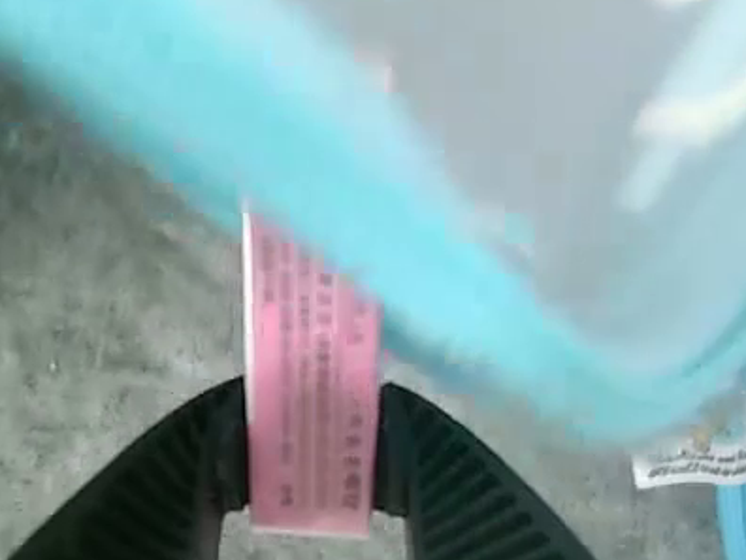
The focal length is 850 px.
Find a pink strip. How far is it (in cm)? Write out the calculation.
Position in the image: (311, 368)
Opposite edges: (246, 375), (382, 372)
Size in the image = √((382 - 246)² + (375 - 372)²) = 136 px
Physical size ≈ 1.9 cm
Depth = focal length × physical size / size in the image = 850 × 1.9 / 136 = 11.9 cm
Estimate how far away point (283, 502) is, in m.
0.122
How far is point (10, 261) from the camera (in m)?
0.180
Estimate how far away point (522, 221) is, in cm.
17.9
